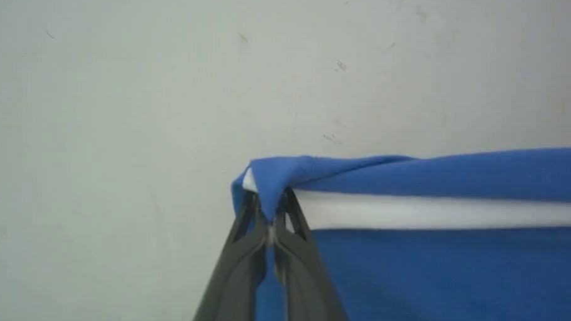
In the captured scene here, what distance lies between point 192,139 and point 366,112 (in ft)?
0.72

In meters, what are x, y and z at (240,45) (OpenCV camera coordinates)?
(-0.050, -0.126, 0.333)

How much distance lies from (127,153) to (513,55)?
0.49m

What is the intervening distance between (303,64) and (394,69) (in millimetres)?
111

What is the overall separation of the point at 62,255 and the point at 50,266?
0.098 ft

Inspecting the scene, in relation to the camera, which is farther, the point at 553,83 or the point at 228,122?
the point at 553,83

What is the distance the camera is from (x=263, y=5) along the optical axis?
0.32 metres

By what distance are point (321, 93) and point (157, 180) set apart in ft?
0.77

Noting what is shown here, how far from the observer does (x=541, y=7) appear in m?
0.35

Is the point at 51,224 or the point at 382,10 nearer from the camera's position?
the point at 382,10

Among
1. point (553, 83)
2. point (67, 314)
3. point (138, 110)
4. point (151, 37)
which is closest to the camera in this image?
point (151, 37)

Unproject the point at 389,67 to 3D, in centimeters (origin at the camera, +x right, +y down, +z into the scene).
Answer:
(12.3, -11.0, 36.5)

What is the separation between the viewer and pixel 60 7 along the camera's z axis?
0.29m

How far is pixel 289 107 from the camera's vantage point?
1.221 ft

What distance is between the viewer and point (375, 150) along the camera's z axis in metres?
0.41

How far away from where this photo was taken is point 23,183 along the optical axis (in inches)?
14.68

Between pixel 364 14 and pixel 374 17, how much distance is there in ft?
0.04

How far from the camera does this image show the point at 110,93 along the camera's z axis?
0.34m

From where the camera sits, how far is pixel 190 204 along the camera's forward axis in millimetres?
418

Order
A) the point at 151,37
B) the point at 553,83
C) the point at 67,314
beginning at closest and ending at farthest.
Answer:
the point at 151,37
the point at 553,83
the point at 67,314

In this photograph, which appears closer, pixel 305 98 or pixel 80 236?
pixel 305 98

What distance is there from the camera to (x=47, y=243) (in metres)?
0.42

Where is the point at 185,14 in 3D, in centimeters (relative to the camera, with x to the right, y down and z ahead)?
(-10.6, -15.2, 31.3)
